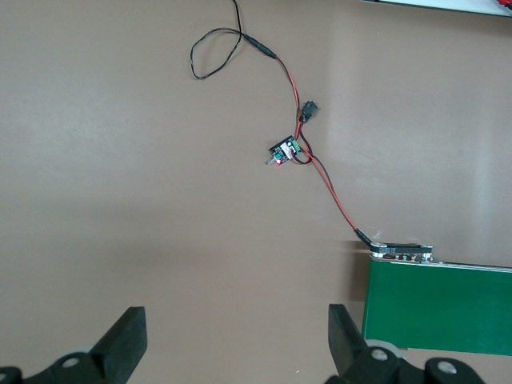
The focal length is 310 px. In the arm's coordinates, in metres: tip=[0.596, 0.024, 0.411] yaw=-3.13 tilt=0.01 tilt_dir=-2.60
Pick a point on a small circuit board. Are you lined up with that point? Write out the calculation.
Small circuit board: pixel (282, 152)
Going straight down, the gripper lands at: (251, 210)
Gap right in the image ≈ 0.058 m
Gap up in the image ≈ 0.107 m
Image right, in the arm's axes = (cos(yaw), sin(yaw)) = (cos(-3.13), sin(-3.13)) = (-1.000, -0.012)
Image up, in the arm's axes = (-sin(yaw), cos(yaw)) = (0.012, -1.000)
Move = gap right × image right + gap up × image up = 0.058 × (-1.000, -0.012) + 0.107 × (0.012, -1.000) = (-0.057, -0.108) m
Target = tip + move = (0.596, 0.024) + (-0.057, -0.108) = (0.539, -0.084) m
Length of the move = √((-0.057)² + (-0.108)²) = 0.122 m
Lined up (within 0.02 m)? 0.122 ≥ 0.02, so no
